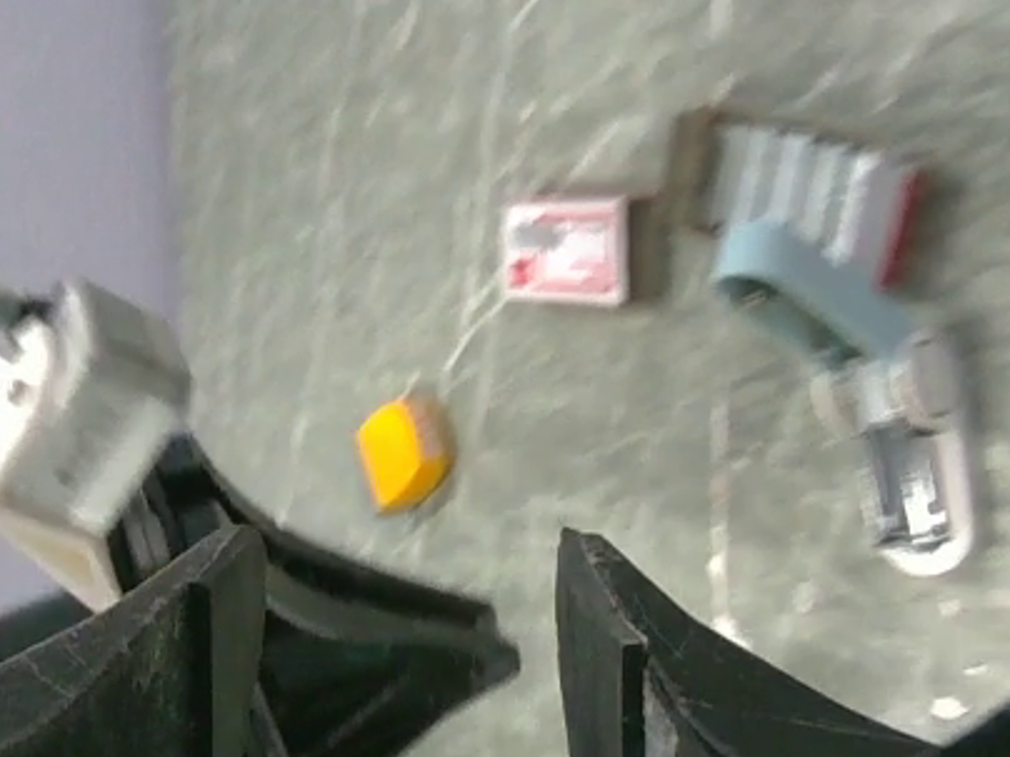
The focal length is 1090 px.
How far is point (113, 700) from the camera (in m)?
0.091
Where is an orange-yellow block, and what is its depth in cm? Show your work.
Pixel: (403, 443)
Edge pixels: (391, 403), (422, 501)
Size in pixels = sqrt((422 - 391)^2 + (501 - 403)^2) = 103 px
Actual size ≈ 4.7 cm
Depth = focal length * actual size / size in pixels = 1090 * 4.7 / 103 = 49.7 cm
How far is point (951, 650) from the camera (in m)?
0.301
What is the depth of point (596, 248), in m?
0.382
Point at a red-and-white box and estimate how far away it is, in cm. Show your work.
Pixel: (566, 231)
Edge pixels: (566, 198), (566, 303)
Size in pixels = 303 - 198 = 105 px
Actual size ≈ 3.8 cm
Depth = focal length * actual size / size in pixels = 1090 * 3.8 / 105 = 39.4 cm
